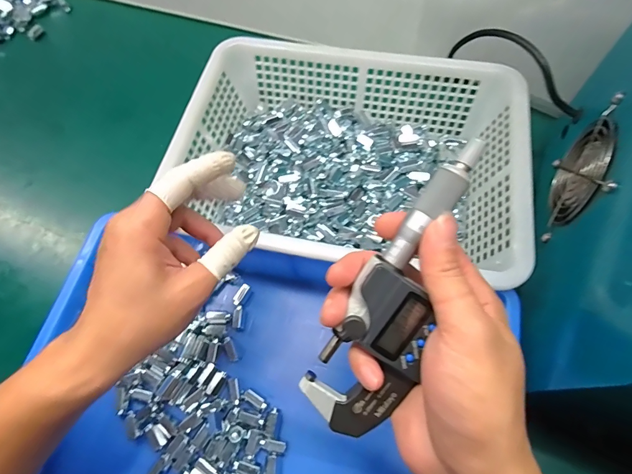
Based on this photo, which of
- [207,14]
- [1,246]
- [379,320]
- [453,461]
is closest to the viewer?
[453,461]

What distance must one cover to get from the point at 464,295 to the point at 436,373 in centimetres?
3.6

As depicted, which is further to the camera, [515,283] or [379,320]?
[515,283]

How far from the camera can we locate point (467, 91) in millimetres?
381

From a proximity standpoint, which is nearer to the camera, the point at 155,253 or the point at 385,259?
the point at 385,259

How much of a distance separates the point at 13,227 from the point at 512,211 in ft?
1.666

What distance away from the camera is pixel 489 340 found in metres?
0.153

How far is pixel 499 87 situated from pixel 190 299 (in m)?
0.343

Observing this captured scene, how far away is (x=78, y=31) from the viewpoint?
533 mm

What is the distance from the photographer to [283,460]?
0.982ft

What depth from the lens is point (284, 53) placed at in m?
0.391

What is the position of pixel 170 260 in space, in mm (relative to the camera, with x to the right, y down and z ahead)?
(-88, 14, 221)

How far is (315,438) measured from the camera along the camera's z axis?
0.306 metres

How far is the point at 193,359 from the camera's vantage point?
12.85 inches

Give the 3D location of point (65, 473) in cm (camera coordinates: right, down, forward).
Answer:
(-20.4, 19.2, 29.7)

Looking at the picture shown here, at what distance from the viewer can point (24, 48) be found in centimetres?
52.2

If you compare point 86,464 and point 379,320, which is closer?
point 379,320

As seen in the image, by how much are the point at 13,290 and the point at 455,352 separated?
0.423m

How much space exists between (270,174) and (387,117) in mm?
154

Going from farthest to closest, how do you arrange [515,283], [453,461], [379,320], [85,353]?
[515,283] > [85,353] > [379,320] > [453,461]

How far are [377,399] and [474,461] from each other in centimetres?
5.9

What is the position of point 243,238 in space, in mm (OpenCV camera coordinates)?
(-48, 1, 242)

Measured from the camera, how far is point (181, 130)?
13.54 inches
